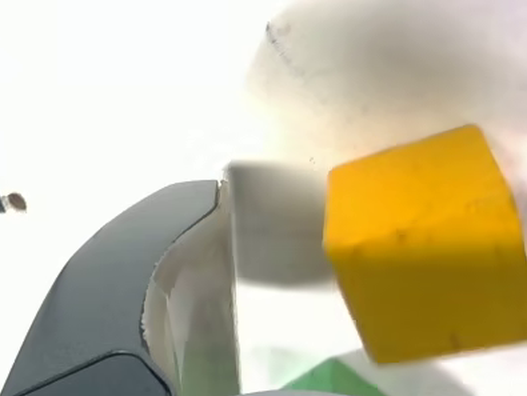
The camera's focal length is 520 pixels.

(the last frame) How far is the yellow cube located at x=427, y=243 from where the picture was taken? 11.0 cm
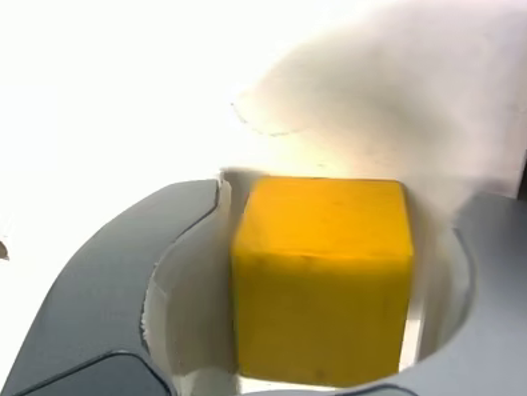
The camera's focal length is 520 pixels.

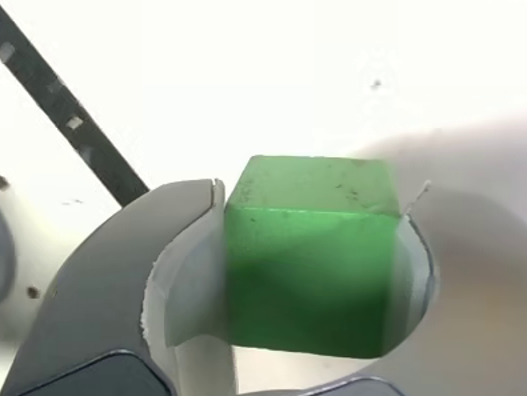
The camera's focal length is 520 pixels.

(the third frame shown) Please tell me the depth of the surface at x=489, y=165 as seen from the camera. 22.7 cm
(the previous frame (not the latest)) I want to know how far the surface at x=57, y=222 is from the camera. 16.8 cm
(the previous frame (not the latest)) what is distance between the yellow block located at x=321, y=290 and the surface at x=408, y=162 4.7 cm
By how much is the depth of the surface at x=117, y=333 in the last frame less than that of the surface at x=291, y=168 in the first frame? 7.7 cm
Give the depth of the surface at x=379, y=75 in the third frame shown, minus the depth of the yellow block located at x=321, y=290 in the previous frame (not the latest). 10.7 cm
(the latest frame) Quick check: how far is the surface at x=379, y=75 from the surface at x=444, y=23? 3.0 cm
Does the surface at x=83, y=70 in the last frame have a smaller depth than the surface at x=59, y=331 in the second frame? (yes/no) No
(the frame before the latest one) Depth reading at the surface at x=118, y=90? 14.5 cm
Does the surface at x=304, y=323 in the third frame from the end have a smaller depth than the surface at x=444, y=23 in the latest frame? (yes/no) Yes
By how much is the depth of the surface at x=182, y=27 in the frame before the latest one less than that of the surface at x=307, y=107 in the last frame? 9.9 cm
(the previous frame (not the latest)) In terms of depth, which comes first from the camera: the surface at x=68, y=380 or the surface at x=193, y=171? The surface at x=68, y=380
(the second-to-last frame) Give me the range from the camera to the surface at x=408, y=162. 14.3 cm
